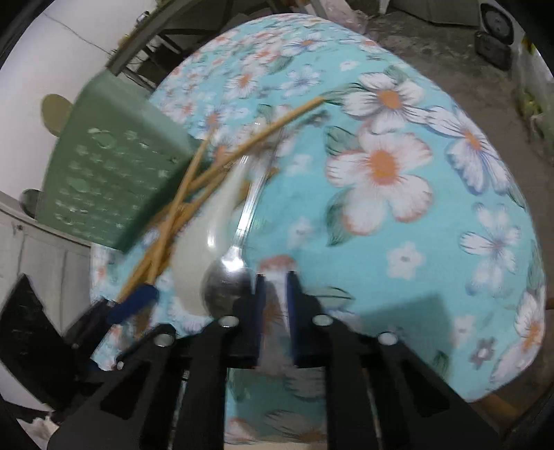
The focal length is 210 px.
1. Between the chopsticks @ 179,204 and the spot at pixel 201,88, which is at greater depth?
It's the spot at pixel 201,88.
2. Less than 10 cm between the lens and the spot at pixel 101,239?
nope
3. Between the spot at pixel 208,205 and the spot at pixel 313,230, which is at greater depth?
Farther: the spot at pixel 208,205
